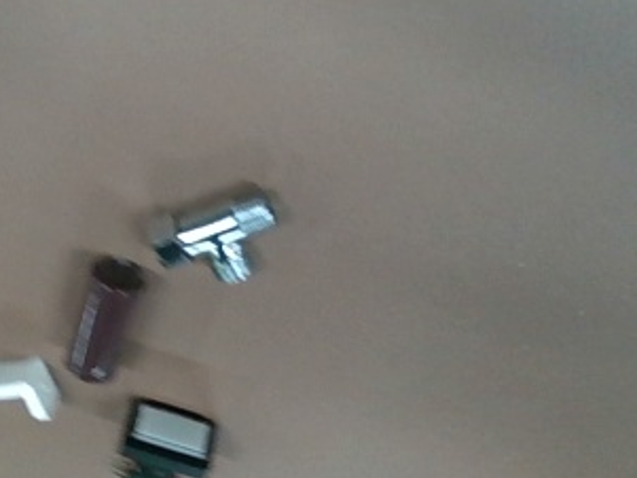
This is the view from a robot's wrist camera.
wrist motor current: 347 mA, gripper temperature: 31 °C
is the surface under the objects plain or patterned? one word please plain
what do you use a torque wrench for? tightening bolts to a set torque
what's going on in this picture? a shiny metal t-shaped fitting, a dark maroon cylinder, a bent white piece and a small dark part with a pale rectangular face are lying on a plain brownish surface.
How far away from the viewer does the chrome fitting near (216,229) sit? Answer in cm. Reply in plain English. I'd say 38.2 cm.
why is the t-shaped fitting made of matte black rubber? it isn't, the t-shaped fitting looks like shiny silver metal.
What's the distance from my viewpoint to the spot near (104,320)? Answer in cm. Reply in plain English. Looks like 39.7 cm.
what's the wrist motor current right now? the wrist motor current is 347 mA.
